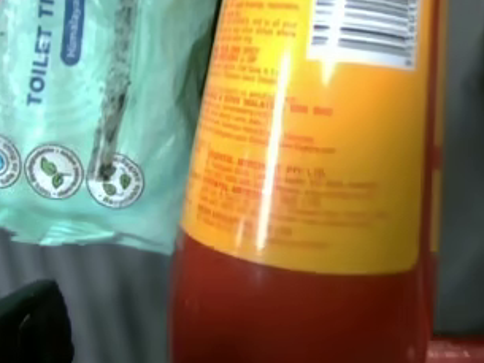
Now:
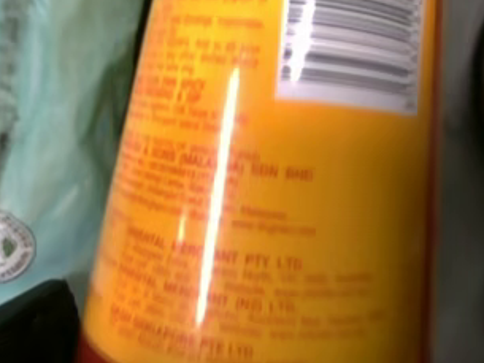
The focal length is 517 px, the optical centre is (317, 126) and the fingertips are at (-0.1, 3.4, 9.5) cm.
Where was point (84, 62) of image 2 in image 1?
[178, 40]
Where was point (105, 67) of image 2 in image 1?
[193, 43]
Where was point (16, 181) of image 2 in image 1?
[130, 131]
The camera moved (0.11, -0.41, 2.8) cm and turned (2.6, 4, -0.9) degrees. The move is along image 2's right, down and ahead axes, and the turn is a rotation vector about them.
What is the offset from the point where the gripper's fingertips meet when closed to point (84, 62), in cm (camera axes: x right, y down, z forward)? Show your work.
Same point in image 1: (178, 40)
Lens distortion: small
Without the rotation = (178, 40) rotated by (-2.6, -4, 0.9) degrees = (141, 60)
Parallax in x = 141 - 84 = 57 px
Pixels from centre = 141 - 317 = -176 px
Depth = (focal length * move right - pixels from centre * move ahead) / parallax = (517 * 0.11 - (-176) * 2.8) / 57 = (56.87 - (-492.8)) / 57 = 549.67 / 57 = 9.6 cm
Right of the camera = (x - centre x) * depth / focal length = (84 - 317) * 9.6 / 517 = -4.3 cm
Down from the camera = (y - centre y) * depth / focal length = (62 - 126) * 9.6 / 517 = -1.2 cm
From the fingertips = (right, down, depth) - fingertips = (-4.3, -1.2, 9.6) - (-0.1, 3.4, 9.5) = (-4.2, -4.6, 0.1) cm
Would closing now pinch that exact spot? no
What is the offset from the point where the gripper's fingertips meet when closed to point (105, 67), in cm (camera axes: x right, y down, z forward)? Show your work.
Same point in image 1: (193, 43)
Lens distortion: small
Without the rotation = (193, 43) rotated by (-2.6, -4, 0.9) degrees = (156, 63)
Parallax in x = 156 - 105 = 51 px
Pixels from centre = 156 - 317 = -161 px
Depth = (focal length * move right - pixels from centre * move ahead) / parallax = (517 * 0.11 - (-161) * 2.8) / 51 = (56.87 - (-450.8)) / 51 = 507.67 / 51 = 10.0 cm
Right of the camera = (x - centre x) * depth / focal length = (105 - 317) * 10.0 / 517 = -4.1 cm
Down from the camera = (y - centre y) * depth / focal length = (67 - 126) * 10.0 / 517 = -1.1 cm
From the fingertips = (right, down, depth) - fingertips = (-4.1, -1.1, 10.0) - (-0.1, 3.4, 9.5) = (-4.0, -4.5, 0.5) cm
Would closing now pinch that exact spot? no
